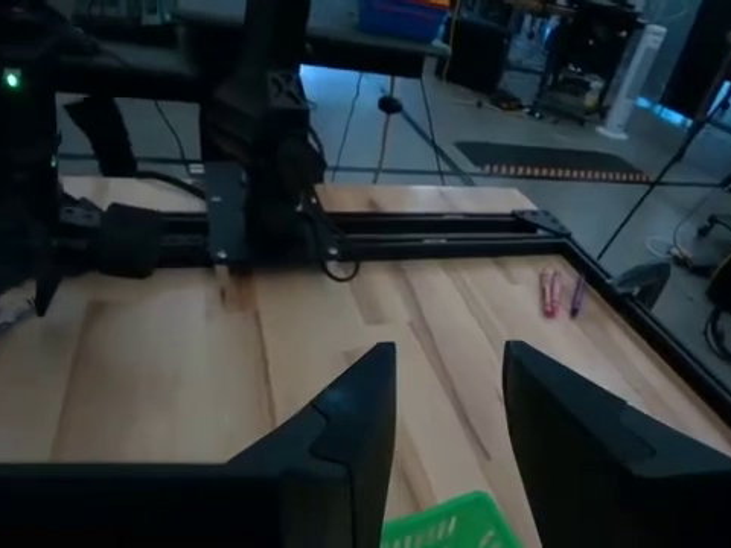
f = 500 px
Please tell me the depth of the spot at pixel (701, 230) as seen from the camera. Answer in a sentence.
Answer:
The estimated depth of the spot at pixel (701, 230) from the camera is 8.9 ft.
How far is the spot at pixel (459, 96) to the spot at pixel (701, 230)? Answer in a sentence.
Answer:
The distance of the spot at pixel (459, 96) from the spot at pixel (701, 230) is about 7.5 ft.
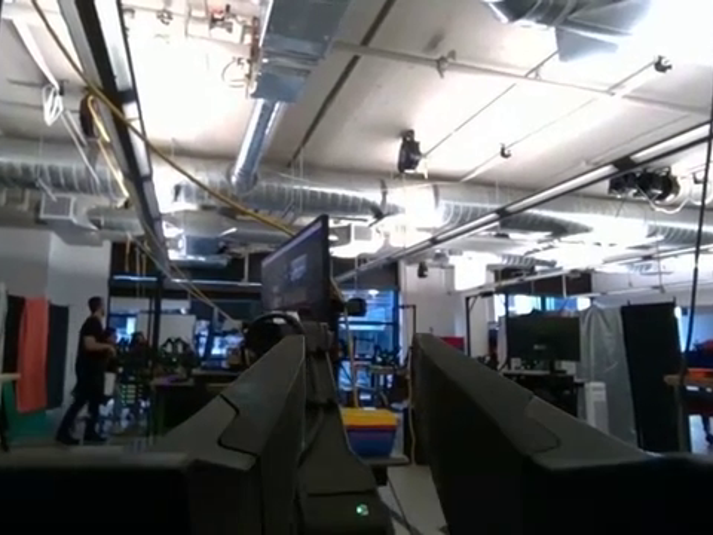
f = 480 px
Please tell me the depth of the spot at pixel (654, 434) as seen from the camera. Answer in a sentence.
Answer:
The estimated depth of the spot at pixel (654, 434) from the camera is 14.8 ft.
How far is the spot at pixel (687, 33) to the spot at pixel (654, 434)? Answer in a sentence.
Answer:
The distance of the spot at pixel (687, 33) from the spot at pixel (654, 434) is about 11.4 ft.
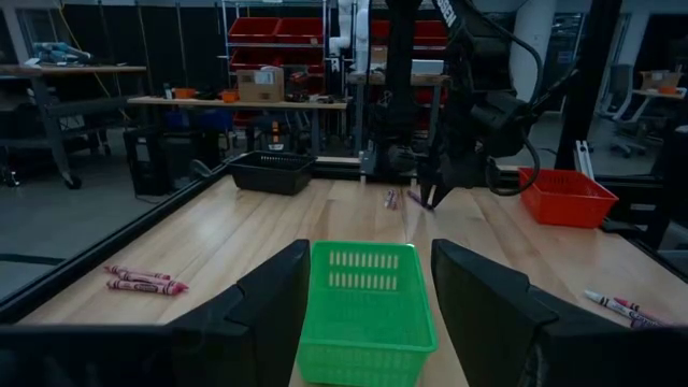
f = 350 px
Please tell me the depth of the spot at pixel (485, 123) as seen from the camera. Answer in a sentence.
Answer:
The estimated depth of the spot at pixel (485, 123) from the camera is 1.5 ft.
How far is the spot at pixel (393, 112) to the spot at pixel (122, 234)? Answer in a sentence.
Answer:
The distance of the spot at pixel (393, 112) from the spot at pixel (122, 234) is about 1.6 ft.
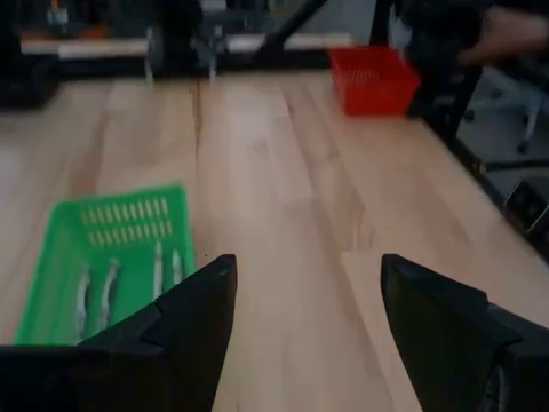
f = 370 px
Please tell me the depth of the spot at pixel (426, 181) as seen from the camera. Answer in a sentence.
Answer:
The estimated depth of the spot at pixel (426, 181) from the camera is 1.5 ft.
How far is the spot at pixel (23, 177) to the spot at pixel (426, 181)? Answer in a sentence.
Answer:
The distance of the spot at pixel (23, 177) from the spot at pixel (426, 181) is about 1.6 ft.
